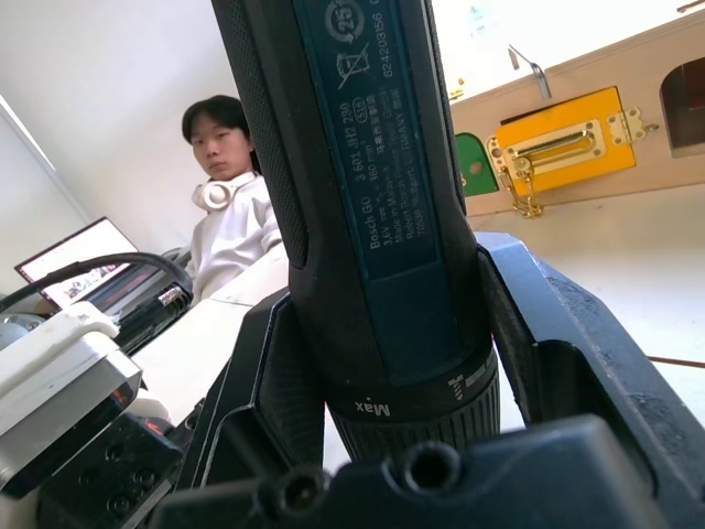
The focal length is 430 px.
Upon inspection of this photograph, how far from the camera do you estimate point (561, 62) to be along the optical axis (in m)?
0.360

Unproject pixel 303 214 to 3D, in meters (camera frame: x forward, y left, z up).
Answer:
(0.069, 0.008, 0.008)

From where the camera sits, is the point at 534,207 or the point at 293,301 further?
the point at 534,207

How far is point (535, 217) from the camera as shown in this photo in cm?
43.8

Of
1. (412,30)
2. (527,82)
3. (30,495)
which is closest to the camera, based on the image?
(412,30)

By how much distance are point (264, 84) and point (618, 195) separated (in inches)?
16.84

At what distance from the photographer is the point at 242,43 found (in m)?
0.062

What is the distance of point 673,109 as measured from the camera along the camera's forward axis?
33.9cm

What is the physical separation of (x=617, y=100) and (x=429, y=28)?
370 mm

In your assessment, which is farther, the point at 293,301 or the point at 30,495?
the point at 30,495

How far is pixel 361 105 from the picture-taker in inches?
2.45

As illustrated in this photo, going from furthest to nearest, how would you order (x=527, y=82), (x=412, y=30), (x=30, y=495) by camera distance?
(x=527, y=82) > (x=30, y=495) > (x=412, y=30)

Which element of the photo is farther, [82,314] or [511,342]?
[82,314]

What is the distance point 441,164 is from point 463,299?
0.024 m

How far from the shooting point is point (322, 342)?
0.078 meters

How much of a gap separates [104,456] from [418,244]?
0.124 m

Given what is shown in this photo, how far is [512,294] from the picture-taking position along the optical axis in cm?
6.5

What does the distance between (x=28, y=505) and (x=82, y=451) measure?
0.020 m

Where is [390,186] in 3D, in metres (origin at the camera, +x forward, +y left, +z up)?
(0.066, -0.006, 0.012)

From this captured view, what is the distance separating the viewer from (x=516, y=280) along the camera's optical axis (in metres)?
0.068

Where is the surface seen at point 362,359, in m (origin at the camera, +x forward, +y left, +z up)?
(0.076, -0.002, -0.017)

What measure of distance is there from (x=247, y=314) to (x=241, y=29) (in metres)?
0.048

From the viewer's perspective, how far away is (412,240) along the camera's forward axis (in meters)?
0.069
